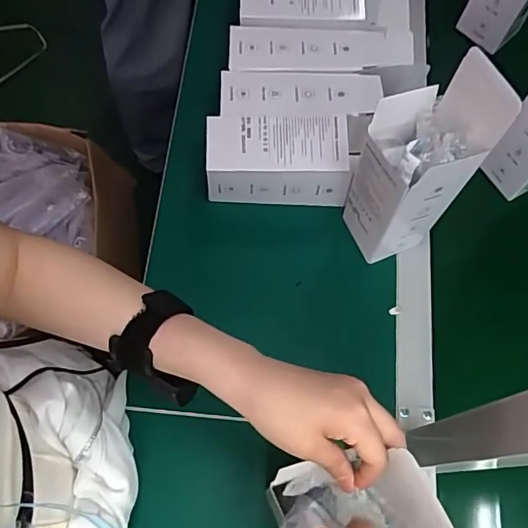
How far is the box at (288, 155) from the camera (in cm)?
60.4
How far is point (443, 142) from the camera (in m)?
0.466
